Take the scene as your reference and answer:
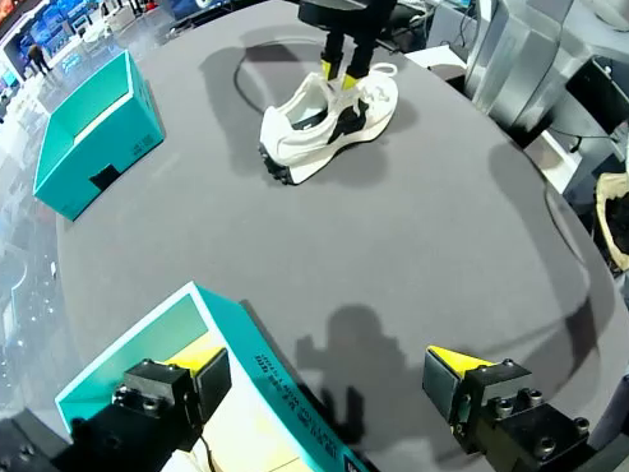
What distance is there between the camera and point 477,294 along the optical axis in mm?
336

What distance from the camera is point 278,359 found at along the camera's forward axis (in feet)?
1.064

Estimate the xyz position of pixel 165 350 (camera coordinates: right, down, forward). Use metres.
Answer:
(-0.193, 0.139, 0.283)

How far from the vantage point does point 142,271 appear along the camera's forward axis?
384 millimetres

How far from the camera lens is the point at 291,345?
1.085ft

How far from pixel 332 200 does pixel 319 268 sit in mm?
106

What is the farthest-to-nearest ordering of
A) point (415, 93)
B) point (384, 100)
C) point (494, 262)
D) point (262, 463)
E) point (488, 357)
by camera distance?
point (415, 93) → point (384, 100) → point (494, 262) → point (488, 357) → point (262, 463)

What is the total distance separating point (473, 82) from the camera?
2.330ft

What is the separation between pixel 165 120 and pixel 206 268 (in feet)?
1.294

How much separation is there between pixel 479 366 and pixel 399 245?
0.310 meters

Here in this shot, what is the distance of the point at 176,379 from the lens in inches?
2.51

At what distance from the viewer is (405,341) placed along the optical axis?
32.2cm

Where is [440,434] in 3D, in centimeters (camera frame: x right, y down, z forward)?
(16.8, 27.1, 26.5)

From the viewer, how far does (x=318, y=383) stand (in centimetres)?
31.0

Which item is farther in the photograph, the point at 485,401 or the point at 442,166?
the point at 442,166

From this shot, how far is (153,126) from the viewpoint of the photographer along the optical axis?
44.6 cm

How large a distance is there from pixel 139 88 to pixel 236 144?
0.982 feet

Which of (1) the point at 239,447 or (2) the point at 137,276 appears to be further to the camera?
(2) the point at 137,276

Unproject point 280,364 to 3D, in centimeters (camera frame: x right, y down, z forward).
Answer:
(-4.6, 15.9, 31.1)

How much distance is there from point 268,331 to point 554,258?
50.0 centimetres

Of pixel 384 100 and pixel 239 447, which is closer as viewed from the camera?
pixel 239 447

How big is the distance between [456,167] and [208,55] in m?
0.730

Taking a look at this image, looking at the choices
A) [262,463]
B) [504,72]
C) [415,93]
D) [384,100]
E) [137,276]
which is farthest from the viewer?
[504,72]
